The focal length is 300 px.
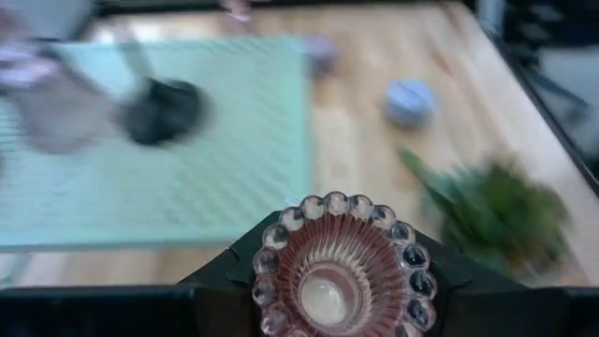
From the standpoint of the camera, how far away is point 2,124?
24.3 centimetres

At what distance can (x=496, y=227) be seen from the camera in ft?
0.83

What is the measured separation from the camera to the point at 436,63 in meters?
0.50

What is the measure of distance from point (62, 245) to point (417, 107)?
377mm

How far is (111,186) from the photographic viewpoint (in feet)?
0.68

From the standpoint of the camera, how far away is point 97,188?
0.21m

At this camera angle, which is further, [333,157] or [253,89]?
[333,157]

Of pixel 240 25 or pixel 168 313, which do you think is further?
pixel 240 25

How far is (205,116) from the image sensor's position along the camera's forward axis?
24.3 cm

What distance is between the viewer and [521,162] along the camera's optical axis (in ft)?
1.24

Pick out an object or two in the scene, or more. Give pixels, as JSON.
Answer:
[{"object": "ribbed pink glass candle holder", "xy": [339, 271]}]

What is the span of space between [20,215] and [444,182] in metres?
0.39

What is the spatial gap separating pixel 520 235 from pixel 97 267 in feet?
1.32

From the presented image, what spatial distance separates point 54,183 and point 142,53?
15.1 cm

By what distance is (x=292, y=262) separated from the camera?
0.233 feet

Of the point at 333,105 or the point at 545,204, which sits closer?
the point at 545,204

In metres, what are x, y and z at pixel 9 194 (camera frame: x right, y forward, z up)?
(-0.200, 0.205, -0.015)

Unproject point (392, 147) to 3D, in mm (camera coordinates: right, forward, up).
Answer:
(119, 397, 32)
